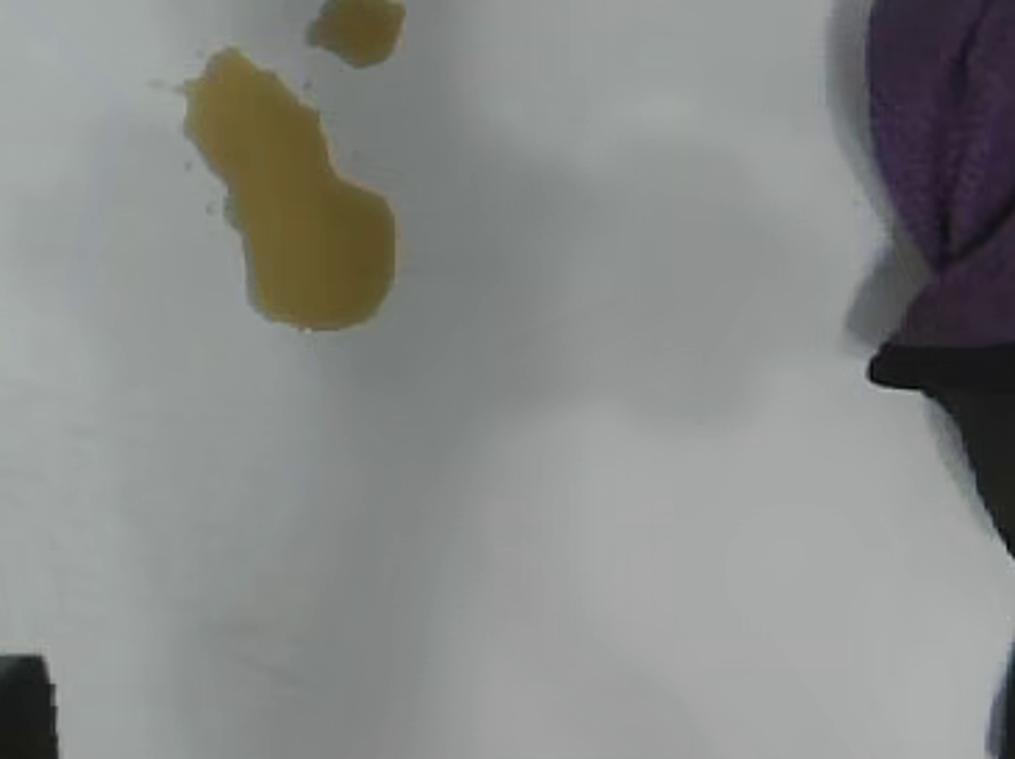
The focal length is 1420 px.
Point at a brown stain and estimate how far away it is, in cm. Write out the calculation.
Position in the image: (318, 234)
Endpoints: (243, 53), (349, 325)
Span in the image = √((349 - 243)² + (325 - 53)²) = 292 px
Physical span ≈ 7.2 cm
Depth = focal length · physical span / span in the image = 1420 · 7.2 / 292 = 35.0 cm
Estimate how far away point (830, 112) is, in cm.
29.9
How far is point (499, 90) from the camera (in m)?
0.325
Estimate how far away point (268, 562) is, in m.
0.343
